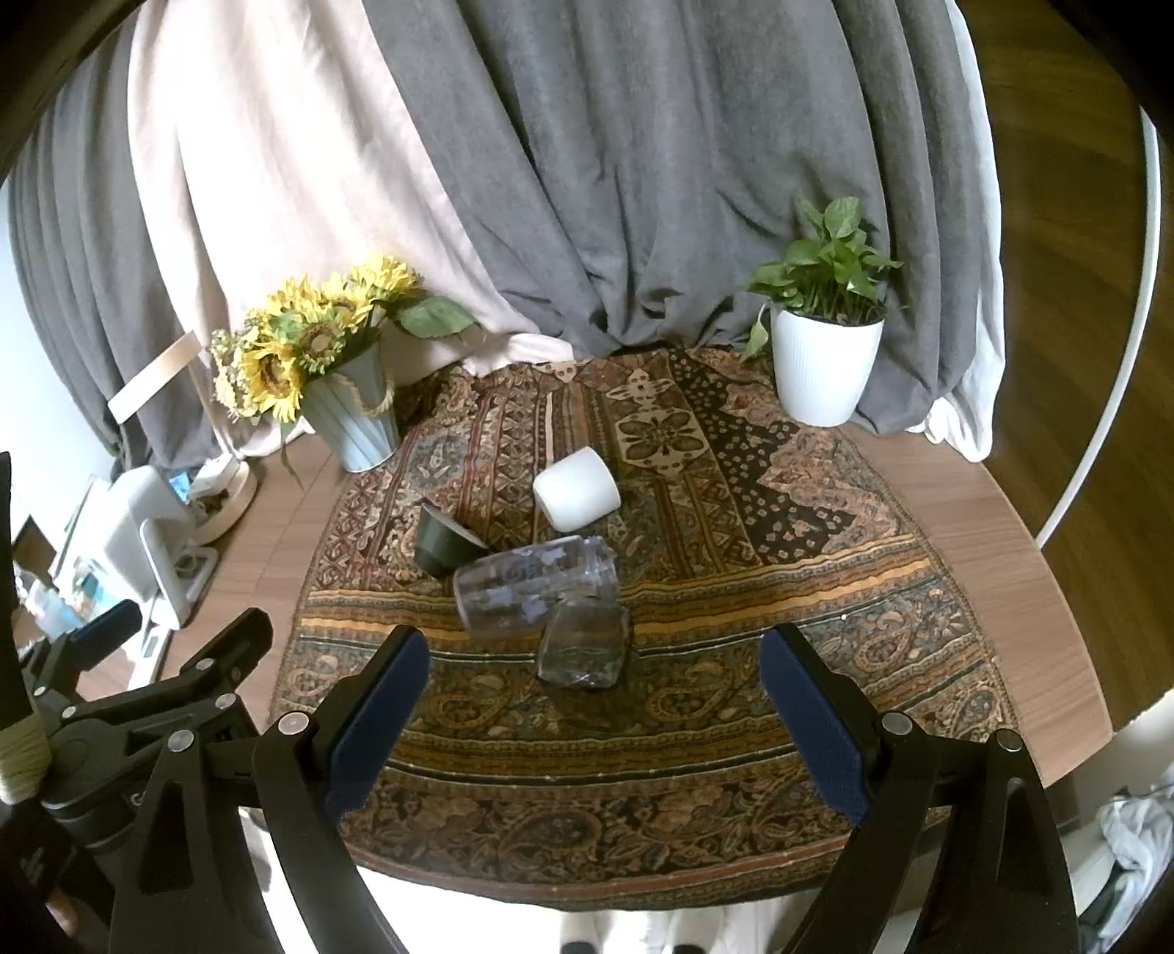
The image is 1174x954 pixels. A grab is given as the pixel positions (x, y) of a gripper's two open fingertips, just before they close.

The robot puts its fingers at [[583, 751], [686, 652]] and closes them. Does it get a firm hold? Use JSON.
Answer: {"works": false, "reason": "slips"}

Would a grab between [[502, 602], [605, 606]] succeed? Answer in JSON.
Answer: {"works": false, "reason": "slips"}

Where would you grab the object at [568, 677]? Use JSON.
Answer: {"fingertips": [[532, 655], [649, 660]]}

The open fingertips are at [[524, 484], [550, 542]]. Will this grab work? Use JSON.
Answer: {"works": false, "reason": "slips"}

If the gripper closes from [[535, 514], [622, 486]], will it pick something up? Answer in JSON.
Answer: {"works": true}

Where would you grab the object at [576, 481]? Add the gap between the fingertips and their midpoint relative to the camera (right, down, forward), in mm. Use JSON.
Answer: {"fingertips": [[528, 501], [620, 481]], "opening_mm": 90, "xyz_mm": [-18, -12, 432]}

